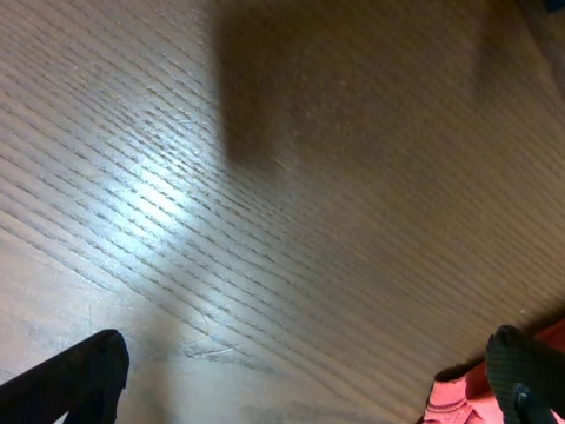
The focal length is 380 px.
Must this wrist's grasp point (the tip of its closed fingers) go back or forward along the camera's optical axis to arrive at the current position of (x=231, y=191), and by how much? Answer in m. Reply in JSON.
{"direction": "forward", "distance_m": 0.065}

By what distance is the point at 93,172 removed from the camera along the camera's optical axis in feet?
0.512

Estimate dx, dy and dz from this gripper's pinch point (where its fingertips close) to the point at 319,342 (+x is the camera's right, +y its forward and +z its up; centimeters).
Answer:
(1.4, 9.8, -3.2)

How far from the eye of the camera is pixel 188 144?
0.152m

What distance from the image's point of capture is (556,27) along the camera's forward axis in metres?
0.137

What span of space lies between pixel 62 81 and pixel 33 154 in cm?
3.2

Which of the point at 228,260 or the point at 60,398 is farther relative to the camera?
the point at 228,260

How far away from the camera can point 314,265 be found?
176mm

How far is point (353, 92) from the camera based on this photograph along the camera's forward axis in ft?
0.477

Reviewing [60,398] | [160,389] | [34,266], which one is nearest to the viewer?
[60,398]

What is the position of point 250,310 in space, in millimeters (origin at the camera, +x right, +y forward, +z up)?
(-15, 184, -47)

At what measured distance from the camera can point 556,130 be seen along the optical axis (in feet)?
0.499

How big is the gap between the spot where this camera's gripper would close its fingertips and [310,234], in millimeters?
78

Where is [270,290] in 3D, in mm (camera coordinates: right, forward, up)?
(-6, 180, -37)

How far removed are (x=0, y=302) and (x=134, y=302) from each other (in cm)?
5.9

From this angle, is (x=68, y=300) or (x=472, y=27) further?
(x=68, y=300)

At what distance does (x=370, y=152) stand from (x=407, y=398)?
0.482ft

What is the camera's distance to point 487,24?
0.136 metres

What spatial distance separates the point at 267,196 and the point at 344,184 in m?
0.033

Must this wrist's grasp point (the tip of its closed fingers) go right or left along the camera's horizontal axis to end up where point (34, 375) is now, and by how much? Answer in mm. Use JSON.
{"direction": "left", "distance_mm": 49}

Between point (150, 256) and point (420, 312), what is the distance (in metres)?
0.132

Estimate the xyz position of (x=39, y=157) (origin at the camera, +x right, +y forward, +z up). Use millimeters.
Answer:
(-94, 153, 21)

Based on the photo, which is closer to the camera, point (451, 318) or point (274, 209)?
point (274, 209)

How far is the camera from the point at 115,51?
0.454 feet

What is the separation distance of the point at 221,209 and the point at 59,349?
110 mm

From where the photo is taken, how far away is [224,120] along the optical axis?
149mm

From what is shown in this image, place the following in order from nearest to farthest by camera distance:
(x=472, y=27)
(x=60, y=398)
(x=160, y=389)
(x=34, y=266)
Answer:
(x=60, y=398), (x=472, y=27), (x=34, y=266), (x=160, y=389)
